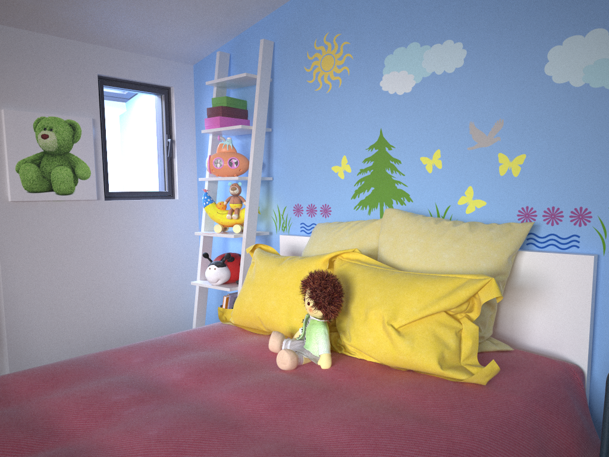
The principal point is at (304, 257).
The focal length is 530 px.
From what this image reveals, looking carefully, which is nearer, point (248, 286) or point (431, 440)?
point (431, 440)

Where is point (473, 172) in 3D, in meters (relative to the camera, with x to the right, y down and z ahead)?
(0.71, -0.36, 2.21)

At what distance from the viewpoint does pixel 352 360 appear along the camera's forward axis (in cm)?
177

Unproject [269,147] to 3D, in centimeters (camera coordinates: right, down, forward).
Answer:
(-20, -62, 297)

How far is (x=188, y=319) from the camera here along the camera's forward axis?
3.47m

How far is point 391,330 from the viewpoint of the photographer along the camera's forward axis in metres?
1.66

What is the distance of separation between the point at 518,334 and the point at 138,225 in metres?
2.18

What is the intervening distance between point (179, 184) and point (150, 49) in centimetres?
80

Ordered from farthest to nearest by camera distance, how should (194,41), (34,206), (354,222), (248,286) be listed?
(194,41) > (34,206) > (354,222) > (248,286)

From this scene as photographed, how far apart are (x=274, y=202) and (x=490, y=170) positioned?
1.25 meters

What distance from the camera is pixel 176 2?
8.50ft

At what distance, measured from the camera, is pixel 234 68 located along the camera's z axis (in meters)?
3.10

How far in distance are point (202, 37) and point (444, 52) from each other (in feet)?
4.78

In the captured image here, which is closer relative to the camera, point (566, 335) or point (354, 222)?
point (566, 335)

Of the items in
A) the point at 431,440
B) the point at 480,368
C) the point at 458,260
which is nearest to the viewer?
the point at 431,440

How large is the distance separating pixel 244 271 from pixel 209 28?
1.36m

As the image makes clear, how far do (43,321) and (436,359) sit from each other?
212 centimetres

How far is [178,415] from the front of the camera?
4.45ft

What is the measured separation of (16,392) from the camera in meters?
1.57

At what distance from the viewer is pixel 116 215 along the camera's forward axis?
9.94 feet

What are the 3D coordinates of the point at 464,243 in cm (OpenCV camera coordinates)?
(59, -5, 195)

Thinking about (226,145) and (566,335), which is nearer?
(566,335)

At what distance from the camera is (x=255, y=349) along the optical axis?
1.92 metres
